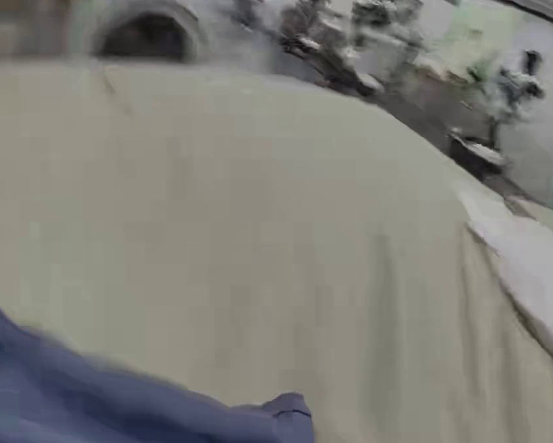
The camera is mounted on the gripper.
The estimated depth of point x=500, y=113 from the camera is 3392 millimeters.
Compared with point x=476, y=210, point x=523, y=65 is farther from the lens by 2674 millimeters.
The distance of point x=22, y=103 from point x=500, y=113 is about 4075 millimeters.
